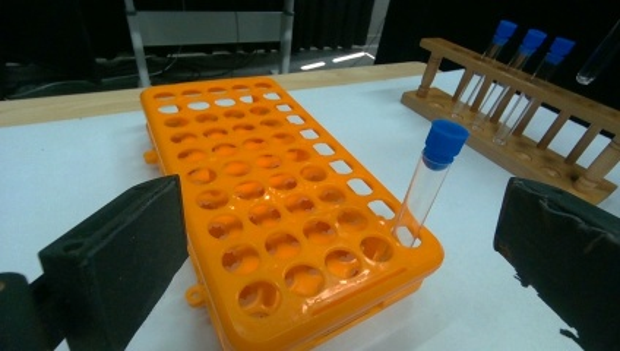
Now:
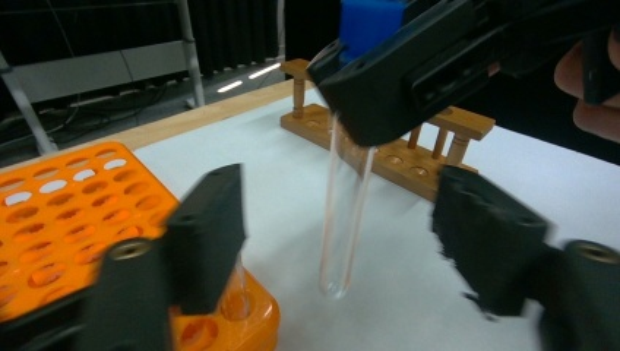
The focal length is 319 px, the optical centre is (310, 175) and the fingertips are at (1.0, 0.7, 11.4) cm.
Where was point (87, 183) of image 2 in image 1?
[252, 106]
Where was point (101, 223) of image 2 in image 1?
[274, 140]
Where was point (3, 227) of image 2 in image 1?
[194, 124]
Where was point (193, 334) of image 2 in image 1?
[370, 247]
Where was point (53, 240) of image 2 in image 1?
[236, 144]
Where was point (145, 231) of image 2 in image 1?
[312, 155]
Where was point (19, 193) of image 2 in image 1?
[199, 102]
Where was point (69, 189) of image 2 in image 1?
[239, 107]
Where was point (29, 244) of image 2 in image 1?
[217, 142]
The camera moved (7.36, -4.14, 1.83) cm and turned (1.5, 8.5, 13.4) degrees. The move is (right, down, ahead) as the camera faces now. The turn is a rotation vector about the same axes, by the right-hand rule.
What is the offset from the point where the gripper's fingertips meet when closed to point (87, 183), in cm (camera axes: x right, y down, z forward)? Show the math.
Same point in image 1: (252, 106)
Lens distortion: small
Corrected for the turn = (252, 106) rotated by (-1.5, -8.5, -13.4) degrees = (188, 133)
Disparity in x = 188 - 87 = 101 px
Pixels from centre = 188 - 310 = -122 px
Depth = (focal length * move right - pixels from centre * move ahead) / disparity = (319 * 7.36 - (-122) * 1.83) / 101 = (2347.84 - (-223.26)) / 101 = 2571.1 / 101 = 25.5 cm
Right of the camera ≈ -18.1 cm
Down from the camera ≈ 0.6 cm
Offset = (right, down, depth) - fingertips = (-18.1, 0.6, 25.5) - (1.0, 0.7, 11.4) = (-19.1, -0.1, 14.1) cm
Would closing now pinch that exact spot? no
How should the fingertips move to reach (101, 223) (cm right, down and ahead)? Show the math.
Same point in image 1: (274, 140)
Lens distortion: small
Corrected for the turn = (274, 140) rotated by (-1.5, -8.5, -13.4) degrees = (219, 163)
Disparity in x = 219 - 101 = 118 px
Pixels from centre = 219 - 310 = -91 px
Depth = (focal length * move right - pixels from centre * move ahead) / disparity = (319 * 7.36 - (-91) * 1.83) / 118 = (2347.84 - (-166.53)) / 118 = 2514.37 / 118 = 21.3 cm
Right of the camera ≈ -14.1 cm
Down from the camera ≈ 3.2 cm
Offset = (right, down, depth) - fingertips = (-14.1, 3.2, 21.3) - (1.0, 0.7, 11.4) = (-15.1, 2.5, 9.9) cm
Would closing now pinch that exact spot? no
